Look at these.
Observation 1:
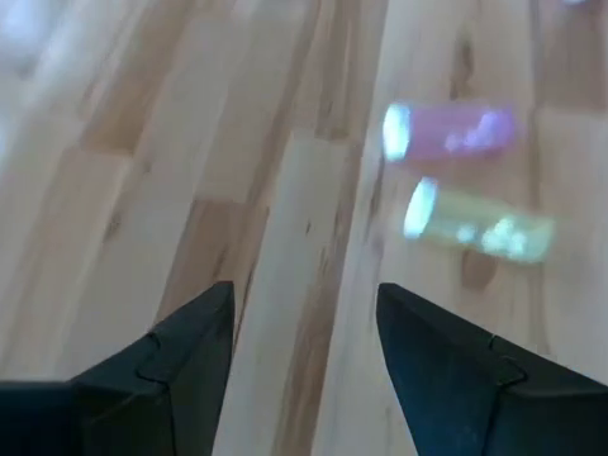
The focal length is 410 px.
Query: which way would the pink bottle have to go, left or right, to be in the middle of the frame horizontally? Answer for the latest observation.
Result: Left.
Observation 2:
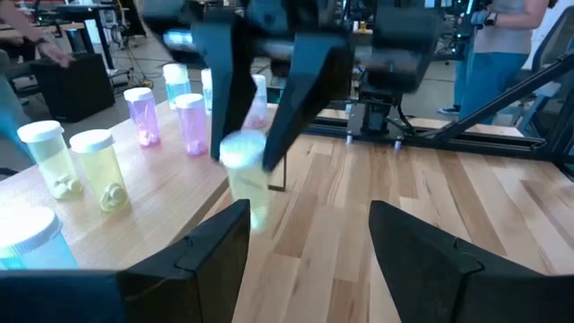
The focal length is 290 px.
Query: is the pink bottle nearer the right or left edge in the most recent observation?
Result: Left.
